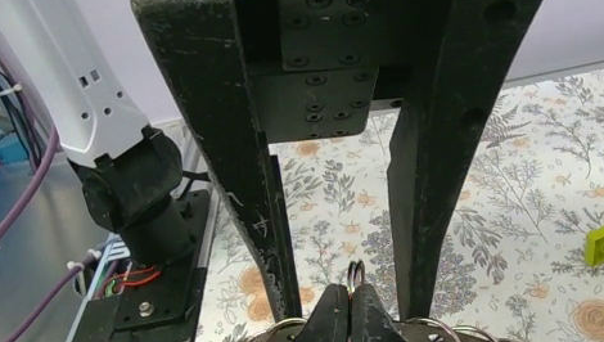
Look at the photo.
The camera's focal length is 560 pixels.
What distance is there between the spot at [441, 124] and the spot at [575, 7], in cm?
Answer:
71.9cm
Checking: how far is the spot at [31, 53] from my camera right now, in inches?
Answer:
17.4in
